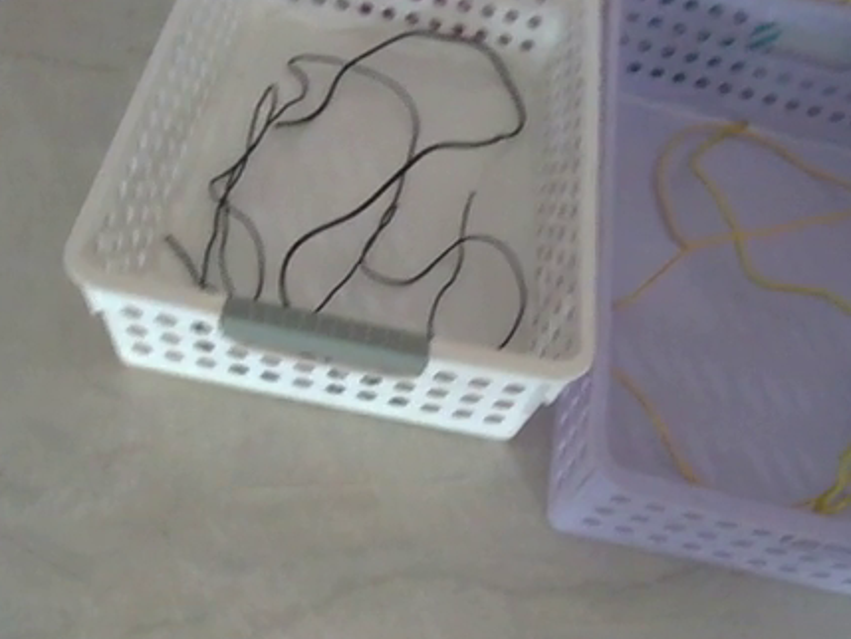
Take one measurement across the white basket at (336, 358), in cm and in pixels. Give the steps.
Physical span ~ 21.3 cm
Edges: (98, 175), (595, 187)
Apparent span = sqrt((595 - 98)**2 + (187 - 175)**2) = 497 px
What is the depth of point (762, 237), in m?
0.457
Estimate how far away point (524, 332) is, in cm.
39.8
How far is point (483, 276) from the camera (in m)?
0.415
